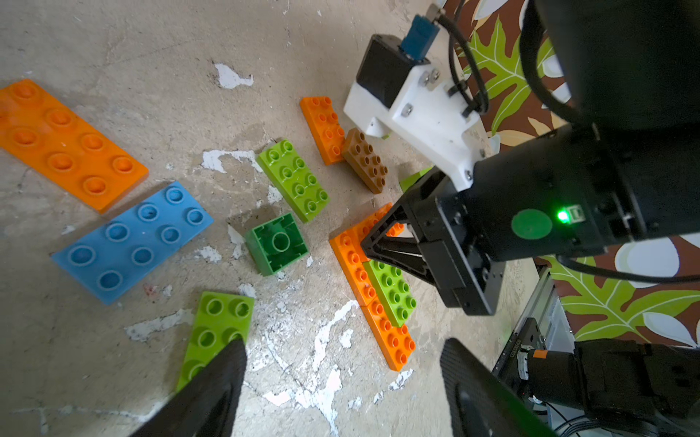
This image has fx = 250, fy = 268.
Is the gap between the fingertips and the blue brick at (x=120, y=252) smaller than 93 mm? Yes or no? No.
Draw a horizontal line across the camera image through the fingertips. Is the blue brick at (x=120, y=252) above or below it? Above.
